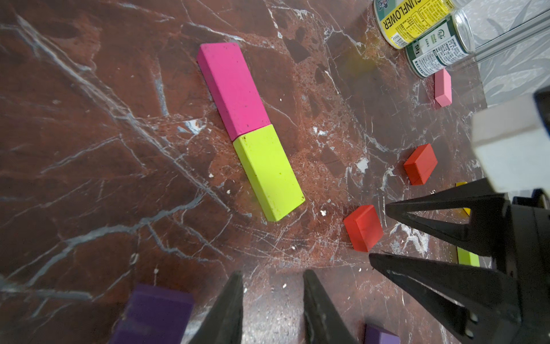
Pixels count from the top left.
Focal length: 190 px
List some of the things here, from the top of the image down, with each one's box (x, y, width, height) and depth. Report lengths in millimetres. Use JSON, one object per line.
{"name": "green tin can", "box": [405, 10, 70, 68], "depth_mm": 270}
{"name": "pink block", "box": [197, 43, 74, 98], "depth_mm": 130}
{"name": "pink block", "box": [435, 69, 17, 38], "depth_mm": 339}
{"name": "yellow-green block", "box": [233, 125, 72, 97], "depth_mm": 133}
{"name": "red block", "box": [404, 144, 33, 41], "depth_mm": 246}
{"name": "red block", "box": [343, 205, 40, 47], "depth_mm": 173}
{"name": "purple block", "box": [109, 284, 85, 60], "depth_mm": 90}

